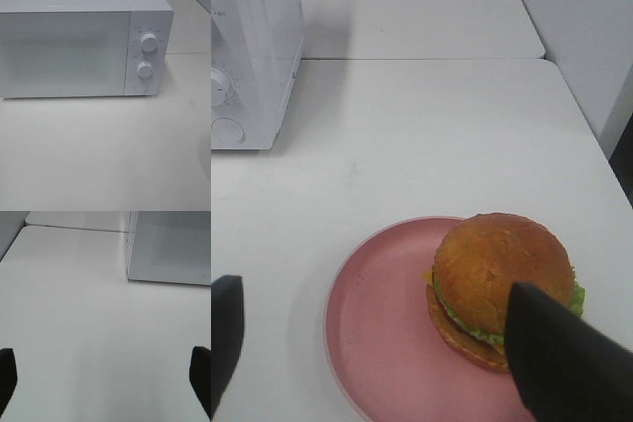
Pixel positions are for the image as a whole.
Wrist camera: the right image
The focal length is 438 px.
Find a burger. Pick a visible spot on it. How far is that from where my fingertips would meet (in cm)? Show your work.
Where the fingertips would meet: pixel (381, 308), depth: about 12.0 cm
Burger: pixel (498, 268), depth: about 30.1 cm
Forward = object depth - fingertip depth = 30.1 - 12.0 = 18.1 cm
Right of the fingertips: about 8.1 cm
Down from the fingertips: about 2.0 cm
Distance = sqrt(forward^2 + right^2 + down^2) = sqrt(18.1^2 + 8.1^2 + 2.0^2) = 19.9 cm
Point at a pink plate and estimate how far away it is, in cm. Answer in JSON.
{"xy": [380, 326], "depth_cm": 37.2}
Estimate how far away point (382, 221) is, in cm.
46.6
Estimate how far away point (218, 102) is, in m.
0.464
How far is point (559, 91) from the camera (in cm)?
63.3
